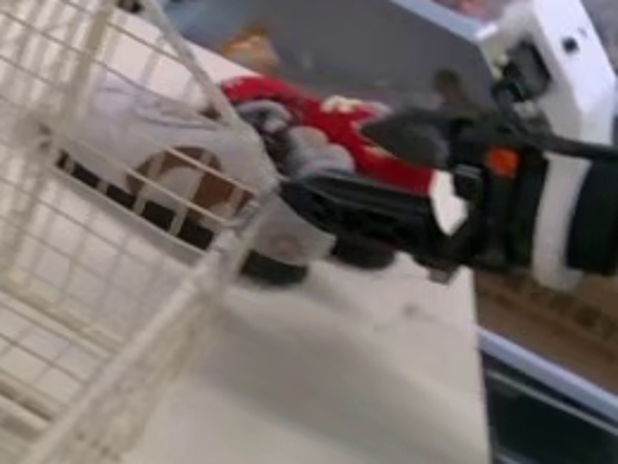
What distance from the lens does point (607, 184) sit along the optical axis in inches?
14.53

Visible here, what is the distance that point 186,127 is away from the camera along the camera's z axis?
444 mm

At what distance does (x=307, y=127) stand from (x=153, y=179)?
106 mm

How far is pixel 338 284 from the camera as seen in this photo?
0.50m

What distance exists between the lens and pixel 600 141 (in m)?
0.37

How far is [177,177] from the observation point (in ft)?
1.44

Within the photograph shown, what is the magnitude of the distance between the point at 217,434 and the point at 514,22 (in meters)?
0.19

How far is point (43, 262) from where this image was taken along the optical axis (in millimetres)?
381

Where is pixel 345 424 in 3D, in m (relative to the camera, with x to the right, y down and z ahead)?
(0.014, 0.079, 0.388)

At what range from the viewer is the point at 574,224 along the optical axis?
0.38m

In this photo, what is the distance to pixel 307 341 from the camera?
429 millimetres

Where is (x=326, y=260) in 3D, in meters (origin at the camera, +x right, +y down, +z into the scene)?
(0.009, 0.015, 0.513)

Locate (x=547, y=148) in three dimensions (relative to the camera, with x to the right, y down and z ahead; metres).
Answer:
(0.091, -0.032, 0.370)

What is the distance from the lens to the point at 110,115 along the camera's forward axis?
446mm
